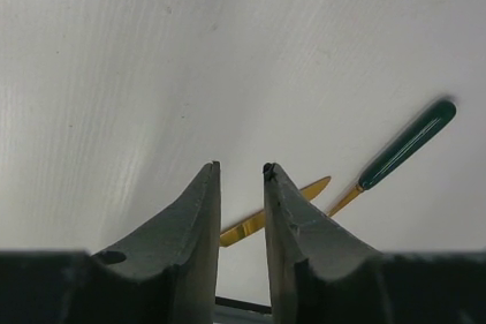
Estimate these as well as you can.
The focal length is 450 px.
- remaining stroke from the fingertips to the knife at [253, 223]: 7.1 cm
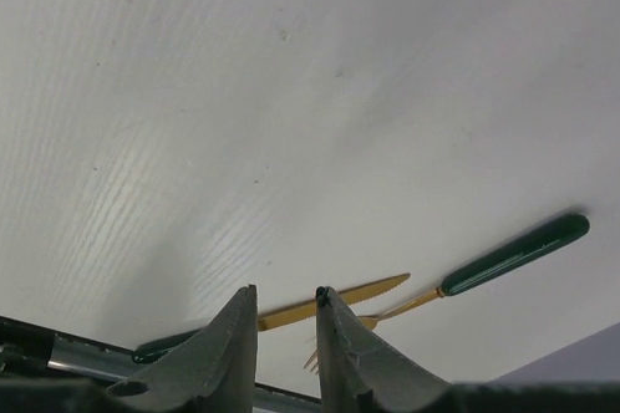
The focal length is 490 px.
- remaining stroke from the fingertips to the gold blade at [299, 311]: 7.4 cm
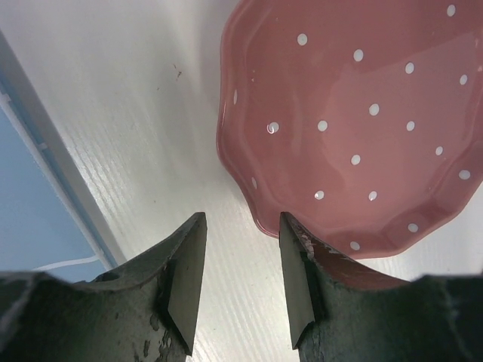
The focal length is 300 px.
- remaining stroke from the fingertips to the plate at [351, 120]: 5.7 cm
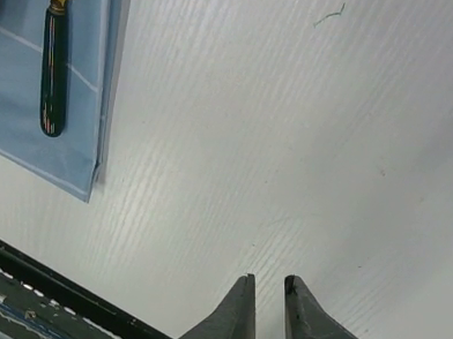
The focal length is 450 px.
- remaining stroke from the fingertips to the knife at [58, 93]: 15.0 cm
